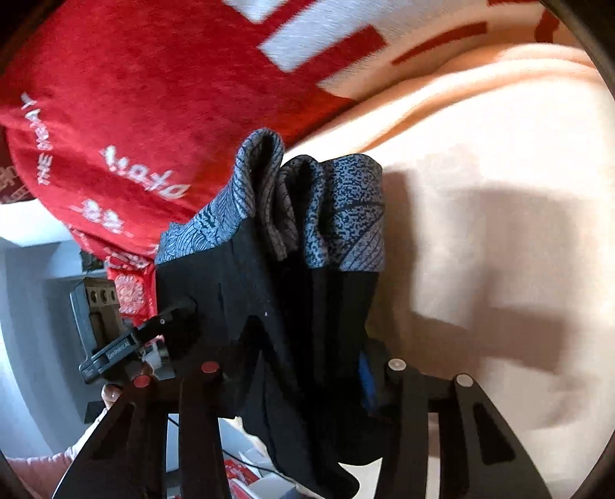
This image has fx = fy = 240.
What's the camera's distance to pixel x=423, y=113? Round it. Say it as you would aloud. eleven centimetres
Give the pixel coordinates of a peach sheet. x=499, y=230
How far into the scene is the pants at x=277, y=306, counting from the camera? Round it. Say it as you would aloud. nine centimetres
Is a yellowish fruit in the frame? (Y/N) N
